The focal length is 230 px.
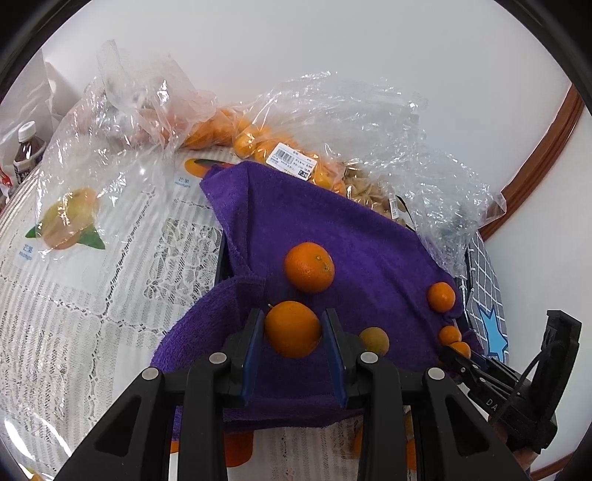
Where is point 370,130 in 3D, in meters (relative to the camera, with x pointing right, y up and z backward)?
(0.121, 0.197, -0.302)

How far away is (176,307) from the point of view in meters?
0.135

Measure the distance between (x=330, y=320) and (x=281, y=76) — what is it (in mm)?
347

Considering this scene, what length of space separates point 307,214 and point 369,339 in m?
0.142

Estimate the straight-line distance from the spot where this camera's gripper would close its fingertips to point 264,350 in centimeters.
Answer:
3.6

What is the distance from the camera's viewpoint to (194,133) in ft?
0.704

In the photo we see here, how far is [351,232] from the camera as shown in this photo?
0.883 feet

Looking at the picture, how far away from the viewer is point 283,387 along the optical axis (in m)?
0.132

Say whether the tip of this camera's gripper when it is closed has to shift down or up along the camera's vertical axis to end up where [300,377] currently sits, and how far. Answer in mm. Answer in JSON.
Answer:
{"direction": "down", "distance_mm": 49}

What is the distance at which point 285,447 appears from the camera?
10.9 cm

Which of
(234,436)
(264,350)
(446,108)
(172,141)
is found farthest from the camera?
(446,108)

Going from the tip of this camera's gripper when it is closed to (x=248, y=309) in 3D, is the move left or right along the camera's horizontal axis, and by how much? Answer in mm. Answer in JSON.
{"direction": "left", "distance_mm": 29}

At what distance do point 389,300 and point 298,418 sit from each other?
0.170 metres

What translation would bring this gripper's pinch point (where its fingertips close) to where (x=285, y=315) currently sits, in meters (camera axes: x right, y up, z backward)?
(-0.003, 0.004, 0.013)

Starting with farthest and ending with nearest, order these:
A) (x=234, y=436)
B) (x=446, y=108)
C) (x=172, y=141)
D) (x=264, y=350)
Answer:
1. (x=446, y=108)
2. (x=172, y=141)
3. (x=264, y=350)
4. (x=234, y=436)

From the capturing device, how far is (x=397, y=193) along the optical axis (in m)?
0.305

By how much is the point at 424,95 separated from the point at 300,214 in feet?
1.146

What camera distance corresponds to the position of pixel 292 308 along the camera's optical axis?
12.2 cm

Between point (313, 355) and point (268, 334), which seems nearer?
point (268, 334)

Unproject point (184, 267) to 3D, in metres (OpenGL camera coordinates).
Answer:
(-0.080, -0.008, -0.154)

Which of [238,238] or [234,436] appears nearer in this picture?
[234,436]

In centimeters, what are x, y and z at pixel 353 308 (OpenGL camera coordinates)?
(5.6, -4.8, -20.2)

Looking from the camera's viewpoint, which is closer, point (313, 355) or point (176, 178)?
point (313, 355)

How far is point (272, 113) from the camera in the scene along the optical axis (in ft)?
0.852

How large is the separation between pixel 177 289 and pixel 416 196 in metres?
0.340

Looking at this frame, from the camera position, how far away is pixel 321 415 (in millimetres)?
110

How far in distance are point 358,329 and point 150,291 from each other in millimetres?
171
